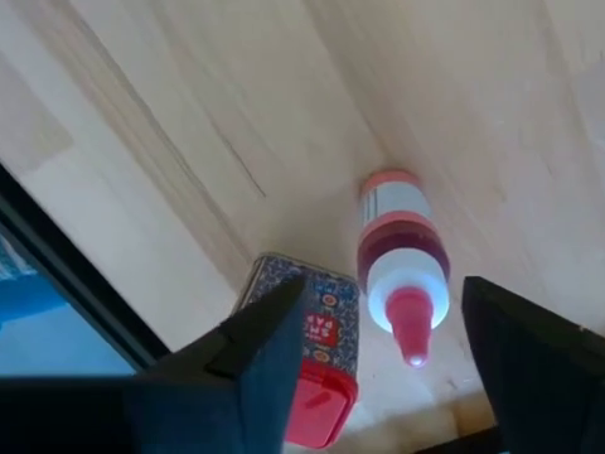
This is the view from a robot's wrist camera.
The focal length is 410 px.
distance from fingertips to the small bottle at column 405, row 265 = 0.028 meters
